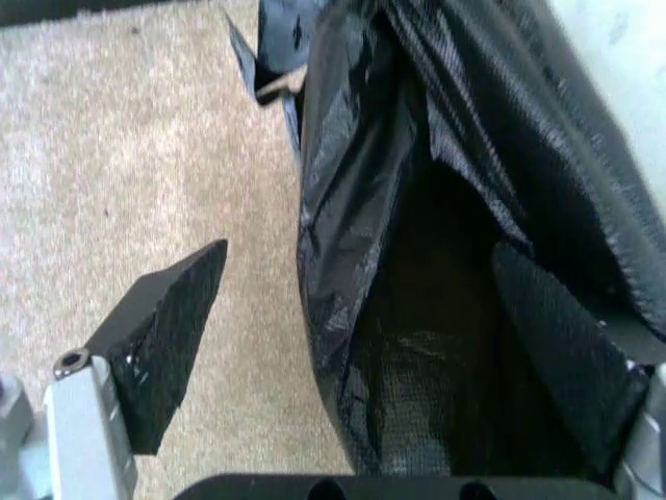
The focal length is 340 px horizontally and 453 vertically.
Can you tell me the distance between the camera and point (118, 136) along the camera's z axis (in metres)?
0.43

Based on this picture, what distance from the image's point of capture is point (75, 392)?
0.213 ft

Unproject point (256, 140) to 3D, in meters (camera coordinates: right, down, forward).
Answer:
(-0.098, -0.107, 0.435)

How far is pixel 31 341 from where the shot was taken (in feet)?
1.22

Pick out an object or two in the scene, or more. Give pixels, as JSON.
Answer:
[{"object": "bag", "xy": [416, 208]}]

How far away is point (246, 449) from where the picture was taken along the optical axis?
34.8 centimetres

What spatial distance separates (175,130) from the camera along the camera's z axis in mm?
436

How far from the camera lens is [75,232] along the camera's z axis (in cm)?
40.3

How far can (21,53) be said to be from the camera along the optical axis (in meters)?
0.46

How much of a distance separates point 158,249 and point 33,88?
0.845ft

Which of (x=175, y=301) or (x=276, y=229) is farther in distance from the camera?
(x=276, y=229)

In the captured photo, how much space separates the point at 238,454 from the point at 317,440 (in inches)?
3.24

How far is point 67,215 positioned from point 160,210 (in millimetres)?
115

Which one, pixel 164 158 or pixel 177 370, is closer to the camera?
pixel 177 370

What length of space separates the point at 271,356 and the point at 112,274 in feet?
0.66

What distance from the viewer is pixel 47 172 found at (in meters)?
0.42

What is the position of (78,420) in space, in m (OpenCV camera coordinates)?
(-0.047, 0.023, 0.061)
